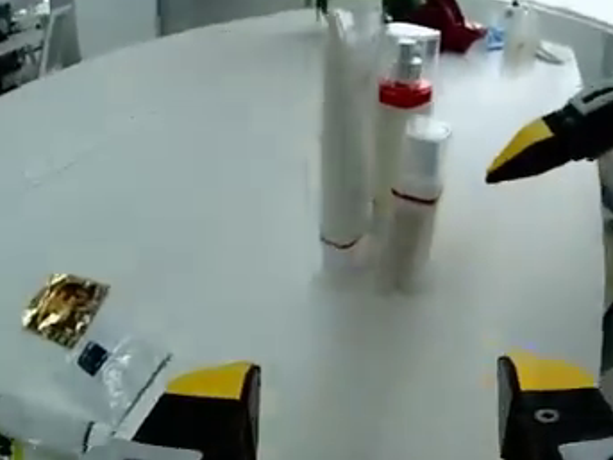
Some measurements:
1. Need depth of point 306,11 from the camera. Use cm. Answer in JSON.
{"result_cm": 147.8}
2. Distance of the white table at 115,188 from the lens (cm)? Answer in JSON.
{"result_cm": 37.3}
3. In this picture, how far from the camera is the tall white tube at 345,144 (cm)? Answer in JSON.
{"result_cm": 20.7}
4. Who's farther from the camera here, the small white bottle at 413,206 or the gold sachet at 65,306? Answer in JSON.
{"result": "gold sachet"}
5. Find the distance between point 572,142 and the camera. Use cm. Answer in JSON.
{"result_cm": 16.1}
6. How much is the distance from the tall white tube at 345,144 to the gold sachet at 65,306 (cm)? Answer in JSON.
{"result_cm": 24.3}
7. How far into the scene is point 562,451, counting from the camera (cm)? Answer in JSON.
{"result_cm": 5.5}
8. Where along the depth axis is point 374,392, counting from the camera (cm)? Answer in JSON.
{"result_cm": 20.6}
